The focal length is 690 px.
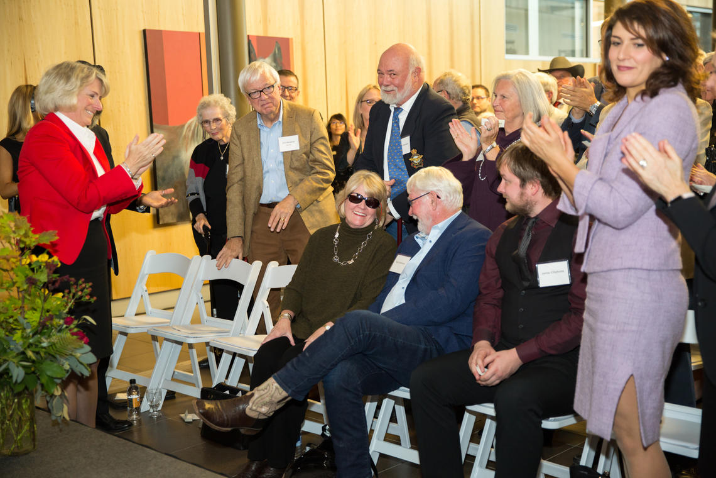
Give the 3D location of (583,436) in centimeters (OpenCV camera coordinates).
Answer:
(109, 96, 334)

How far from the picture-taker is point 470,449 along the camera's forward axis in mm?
3131

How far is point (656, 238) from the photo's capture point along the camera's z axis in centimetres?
182

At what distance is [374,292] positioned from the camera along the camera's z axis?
10.5 ft

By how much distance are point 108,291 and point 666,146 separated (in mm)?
2639

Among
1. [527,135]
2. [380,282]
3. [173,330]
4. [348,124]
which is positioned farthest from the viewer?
[348,124]

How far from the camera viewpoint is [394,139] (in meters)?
3.87

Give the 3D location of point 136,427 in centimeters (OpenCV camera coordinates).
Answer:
(-119, 102, 371)

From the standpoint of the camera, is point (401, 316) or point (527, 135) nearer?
point (527, 135)

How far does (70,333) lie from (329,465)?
1452 millimetres

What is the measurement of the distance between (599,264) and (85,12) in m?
5.40

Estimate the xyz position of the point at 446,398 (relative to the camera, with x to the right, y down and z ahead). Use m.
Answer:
(0.33, 0.59, 2.55)

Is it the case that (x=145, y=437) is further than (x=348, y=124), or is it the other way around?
(x=348, y=124)

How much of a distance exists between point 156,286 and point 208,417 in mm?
4066

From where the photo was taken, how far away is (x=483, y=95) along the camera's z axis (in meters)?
7.14

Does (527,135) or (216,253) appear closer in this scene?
(527,135)

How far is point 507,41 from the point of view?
9750 mm

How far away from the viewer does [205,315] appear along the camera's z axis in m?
4.25

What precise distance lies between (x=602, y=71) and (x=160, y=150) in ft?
6.74

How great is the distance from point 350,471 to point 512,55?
8.22 meters

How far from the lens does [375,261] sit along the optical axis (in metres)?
3.25

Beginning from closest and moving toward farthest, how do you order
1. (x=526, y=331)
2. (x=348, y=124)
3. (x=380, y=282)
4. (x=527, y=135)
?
1. (x=527, y=135)
2. (x=526, y=331)
3. (x=380, y=282)
4. (x=348, y=124)

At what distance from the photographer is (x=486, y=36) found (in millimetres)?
9367
